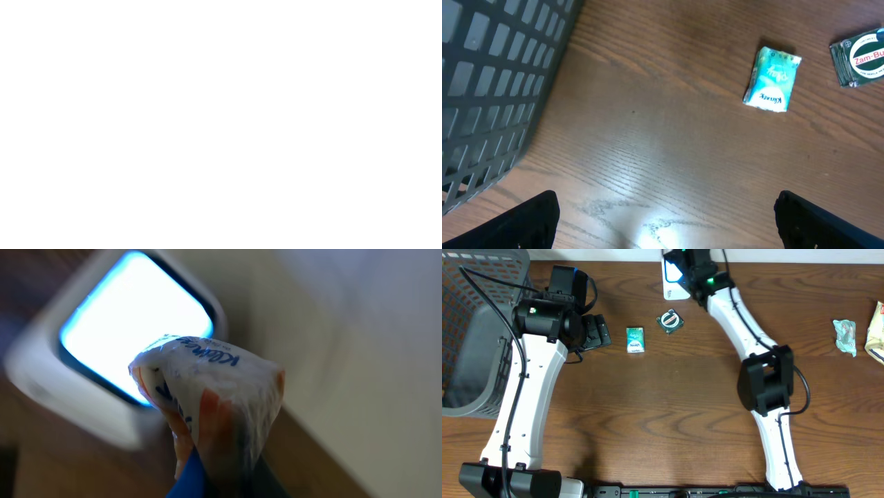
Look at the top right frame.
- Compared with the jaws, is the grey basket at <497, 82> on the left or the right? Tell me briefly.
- Should be left.
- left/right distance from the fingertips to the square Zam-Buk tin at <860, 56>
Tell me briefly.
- 25.1 cm to the right.
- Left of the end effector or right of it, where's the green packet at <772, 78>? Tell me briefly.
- My answer: right.
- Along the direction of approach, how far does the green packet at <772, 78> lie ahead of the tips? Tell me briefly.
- It's 20.9 cm.
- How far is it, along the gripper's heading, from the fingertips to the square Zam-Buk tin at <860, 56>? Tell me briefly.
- 22.5 cm or so.
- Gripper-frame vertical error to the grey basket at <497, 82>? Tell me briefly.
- Estimate: 1.9 cm up.
